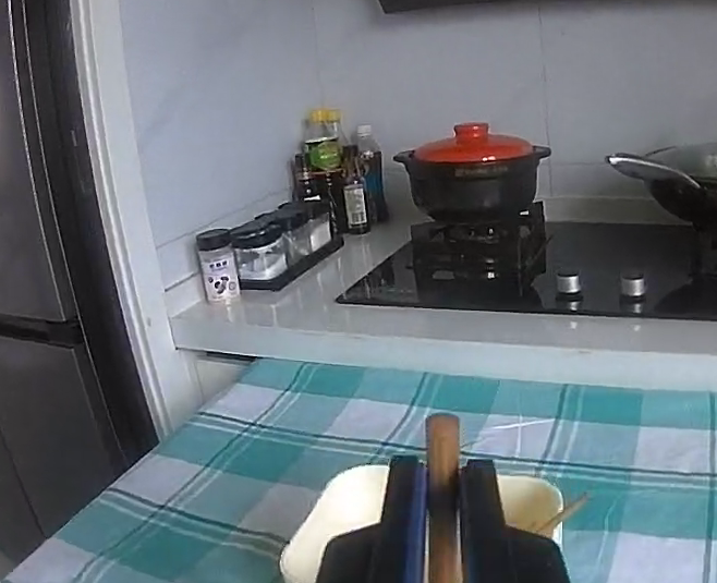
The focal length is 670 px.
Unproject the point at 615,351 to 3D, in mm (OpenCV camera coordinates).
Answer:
(293, 69, 728)

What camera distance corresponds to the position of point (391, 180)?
1.408 meters

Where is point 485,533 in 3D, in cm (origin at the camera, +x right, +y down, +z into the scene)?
(1.9, 3.7, 9.6)

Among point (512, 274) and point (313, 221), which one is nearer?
point (512, 274)

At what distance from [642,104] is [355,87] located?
592 millimetres

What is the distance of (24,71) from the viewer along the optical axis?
36.16 inches

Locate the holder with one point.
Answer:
[313, 542]

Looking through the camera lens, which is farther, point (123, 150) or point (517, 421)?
point (123, 150)

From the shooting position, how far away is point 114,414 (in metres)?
1.079

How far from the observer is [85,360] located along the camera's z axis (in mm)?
1075

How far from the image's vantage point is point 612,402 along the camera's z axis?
0.710 metres

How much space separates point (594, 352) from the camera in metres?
0.739

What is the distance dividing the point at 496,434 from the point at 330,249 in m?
0.629

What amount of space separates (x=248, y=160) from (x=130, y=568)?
0.798m

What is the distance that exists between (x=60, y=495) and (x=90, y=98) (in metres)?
0.873

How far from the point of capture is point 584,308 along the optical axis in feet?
2.746

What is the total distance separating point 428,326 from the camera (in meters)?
0.865

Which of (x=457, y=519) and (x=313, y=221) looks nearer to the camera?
(x=457, y=519)
